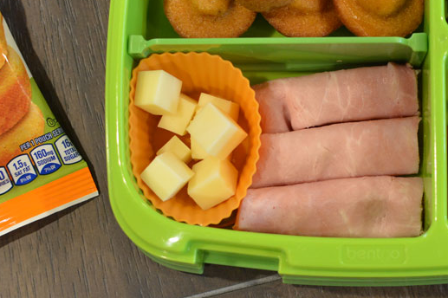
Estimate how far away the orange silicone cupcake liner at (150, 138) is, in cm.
75.2
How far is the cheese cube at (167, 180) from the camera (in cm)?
73.5
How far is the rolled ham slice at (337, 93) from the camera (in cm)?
76.0
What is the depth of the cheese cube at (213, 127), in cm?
73.7
